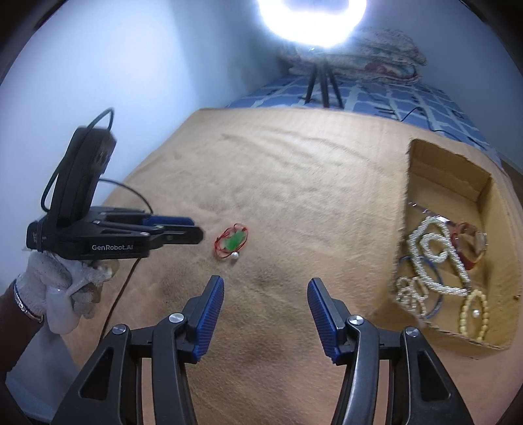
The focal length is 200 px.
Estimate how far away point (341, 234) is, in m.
0.218
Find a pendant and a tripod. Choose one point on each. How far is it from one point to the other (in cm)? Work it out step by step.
Pendant: pixel (234, 241), depth ≈ 24.2 cm
Tripod: pixel (322, 85), depth ≈ 40.6 cm
Difference across the image ≈ 42.6 cm
Depth difference = 40.6 − 24.2 = 16.4 cm
Total distance = √(difference across the image² + depth difference²) = √(42.6² + 16.4²) = 45.6 cm
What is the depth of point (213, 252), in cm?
24.1
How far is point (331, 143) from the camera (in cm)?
33.6
